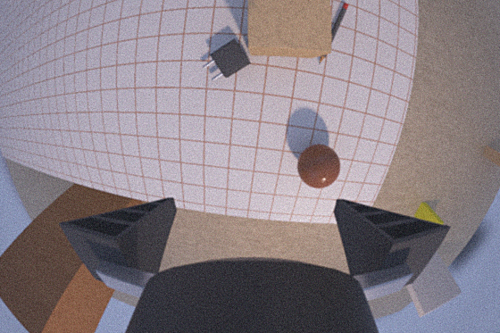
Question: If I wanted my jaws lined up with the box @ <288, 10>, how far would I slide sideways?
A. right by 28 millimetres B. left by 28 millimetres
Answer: A

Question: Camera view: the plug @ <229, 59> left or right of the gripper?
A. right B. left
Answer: B

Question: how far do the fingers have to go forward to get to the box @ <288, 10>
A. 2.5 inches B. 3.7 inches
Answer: B

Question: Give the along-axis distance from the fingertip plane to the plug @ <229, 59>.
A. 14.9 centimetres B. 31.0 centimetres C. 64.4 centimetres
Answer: A

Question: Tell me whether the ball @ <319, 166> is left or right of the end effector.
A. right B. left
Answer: A

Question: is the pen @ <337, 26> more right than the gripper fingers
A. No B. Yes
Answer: B

